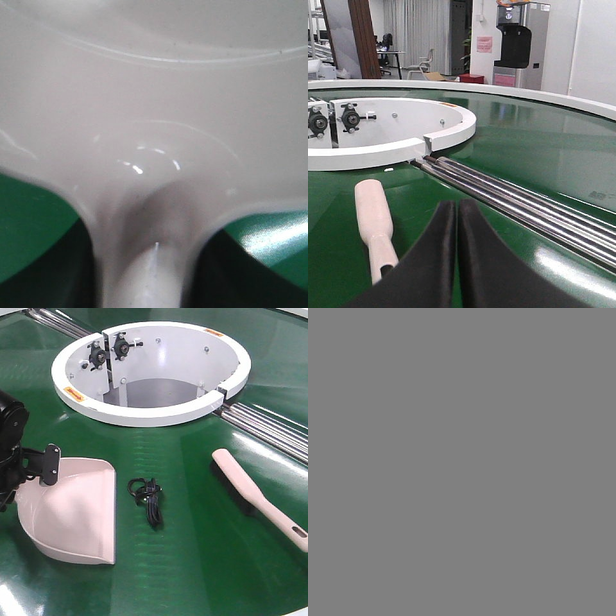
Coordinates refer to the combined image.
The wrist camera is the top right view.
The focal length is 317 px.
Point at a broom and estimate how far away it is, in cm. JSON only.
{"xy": [374, 222], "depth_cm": 35.4}
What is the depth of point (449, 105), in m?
1.08
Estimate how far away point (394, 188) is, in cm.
56.6
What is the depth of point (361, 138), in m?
1.15
